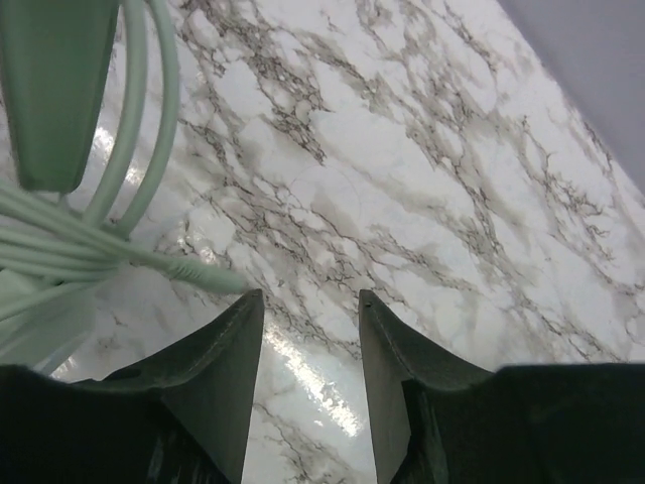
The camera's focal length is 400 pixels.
- how far away is the spot at pixel (629, 343) from the camera in this shot
Reply in plain English.
- The spot at pixel (629, 343) lies at roughly 44.7 centimeters from the camera.
- In three-dimensional space, how far apart are the spot at pixel (232, 397) and the spot at pixel (527, 323)? Reply in plain English.
- The real-world distance between the spot at pixel (232, 397) and the spot at pixel (527, 323) is approximately 39.3 centimeters.
- Where along the depth axis is the spot at pixel (547, 95), counting from the camera? Reply in plain English.
- The spot at pixel (547, 95) lies at roughly 48.1 centimeters from the camera.
